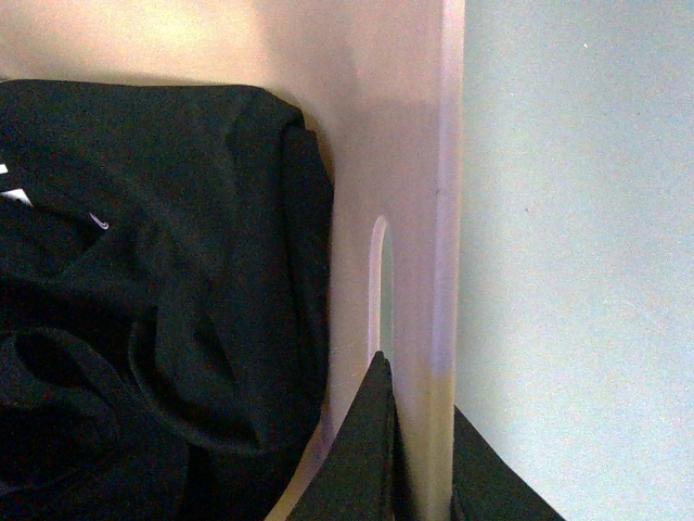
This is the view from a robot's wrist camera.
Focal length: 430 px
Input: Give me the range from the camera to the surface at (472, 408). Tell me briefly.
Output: In this image, the depth of the surface at (472, 408) is roughly 30.8cm.
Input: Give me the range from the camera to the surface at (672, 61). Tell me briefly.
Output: In this image, the depth of the surface at (672, 61) is roughly 34.0cm.
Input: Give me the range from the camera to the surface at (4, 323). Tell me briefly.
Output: In this image, the depth of the surface at (4, 323) is roughly 21.5cm.
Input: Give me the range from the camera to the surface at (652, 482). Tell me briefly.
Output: In this image, the depth of the surface at (652, 482) is roughly 31.7cm.
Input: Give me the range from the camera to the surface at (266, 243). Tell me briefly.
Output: In this image, the depth of the surface at (266, 243) is roughly 17.9cm.
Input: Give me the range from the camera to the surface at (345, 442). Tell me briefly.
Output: In this image, the depth of the surface at (345, 442) is roughly 7.0cm.
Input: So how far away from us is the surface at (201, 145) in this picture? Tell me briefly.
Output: The surface at (201, 145) lies at roughly 19.4cm from the camera.
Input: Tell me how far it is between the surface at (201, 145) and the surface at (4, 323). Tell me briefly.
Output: The straight-line distance between the surface at (201, 145) and the surface at (4, 323) is 13.7cm.
